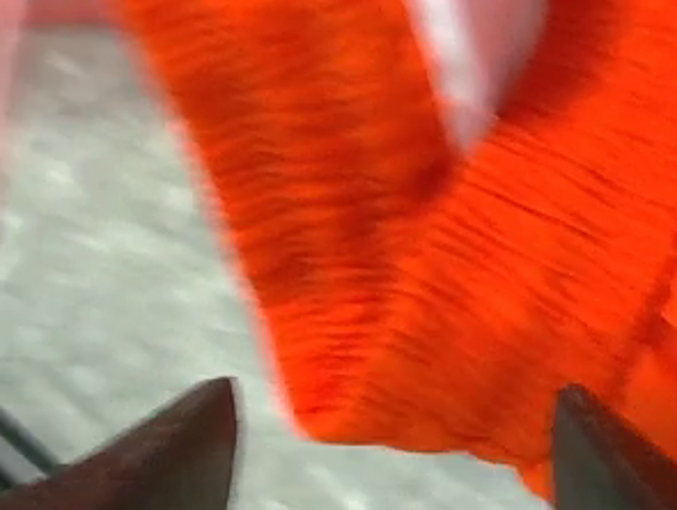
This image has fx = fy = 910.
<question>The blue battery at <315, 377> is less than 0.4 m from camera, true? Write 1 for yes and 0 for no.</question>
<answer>There isn't a blue battery in this view.</answer>
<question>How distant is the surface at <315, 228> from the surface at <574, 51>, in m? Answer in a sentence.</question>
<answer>The 3D distance between the surface at <574, 51> and the surface at <315, 228> comes to 0.064 m.</answer>
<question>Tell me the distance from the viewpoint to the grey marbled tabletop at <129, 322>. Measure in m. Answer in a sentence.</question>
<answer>From the viewpoint of this photo, the grey marbled tabletop at <129, 322> is 0.307 m away.</answer>
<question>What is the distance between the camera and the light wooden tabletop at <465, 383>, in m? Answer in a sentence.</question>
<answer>There isn't a light wooden tabletop in this view.</answer>
